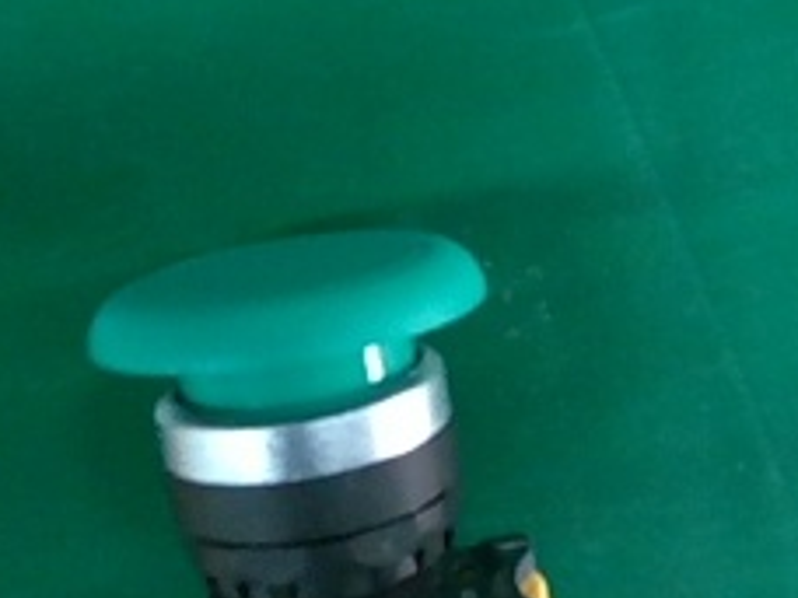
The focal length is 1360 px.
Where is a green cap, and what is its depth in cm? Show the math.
Position in the image: (274, 330)
Edges: (93, 355), (481, 300)
Size in pixels = sqrt((481 - 93)^2 + (355 - 300)^2) = 392 px
Actual size ≈ 4.0 cm
Depth = focal length * actual size / size in pixels = 1360 * 4.0 / 392 = 13.9 cm
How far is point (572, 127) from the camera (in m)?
0.157
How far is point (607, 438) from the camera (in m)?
0.169
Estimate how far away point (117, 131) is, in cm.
15.4
